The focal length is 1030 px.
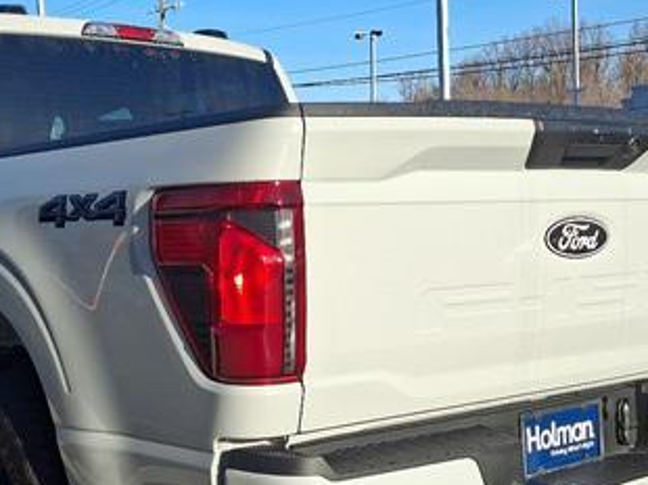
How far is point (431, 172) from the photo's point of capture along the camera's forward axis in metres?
2.59

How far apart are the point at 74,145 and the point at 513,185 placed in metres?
1.17

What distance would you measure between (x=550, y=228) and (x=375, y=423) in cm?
75

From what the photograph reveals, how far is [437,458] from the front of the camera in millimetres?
2454

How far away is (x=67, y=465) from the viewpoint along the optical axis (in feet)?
8.70

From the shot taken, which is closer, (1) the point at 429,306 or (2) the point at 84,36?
(1) the point at 429,306

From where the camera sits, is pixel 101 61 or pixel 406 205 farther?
pixel 101 61

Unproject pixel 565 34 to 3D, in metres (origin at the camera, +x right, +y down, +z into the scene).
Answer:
(15.80, -13.67, 69.40)

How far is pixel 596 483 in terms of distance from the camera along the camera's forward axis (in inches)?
113

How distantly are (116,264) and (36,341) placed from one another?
43 cm

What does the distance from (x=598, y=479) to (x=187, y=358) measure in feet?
4.16

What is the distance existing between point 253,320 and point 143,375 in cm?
34

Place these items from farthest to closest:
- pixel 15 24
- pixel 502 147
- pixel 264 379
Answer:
1. pixel 15 24
2. pixel 502 147
3. pixel 264 379

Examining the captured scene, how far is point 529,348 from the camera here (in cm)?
282

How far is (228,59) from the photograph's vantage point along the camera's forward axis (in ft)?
15.5

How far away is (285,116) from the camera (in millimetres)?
2295

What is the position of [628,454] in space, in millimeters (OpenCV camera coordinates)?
(896, 629, 3110)

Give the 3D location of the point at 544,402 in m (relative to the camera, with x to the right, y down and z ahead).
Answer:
(0.60, 0.44, 2.88)

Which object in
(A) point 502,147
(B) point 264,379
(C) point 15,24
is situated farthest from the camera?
(C) point 15,24

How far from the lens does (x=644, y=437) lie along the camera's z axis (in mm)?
3163

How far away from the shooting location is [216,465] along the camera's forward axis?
232 cm

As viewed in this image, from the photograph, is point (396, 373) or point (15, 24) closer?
point (396, 373)

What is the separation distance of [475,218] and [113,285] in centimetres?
93
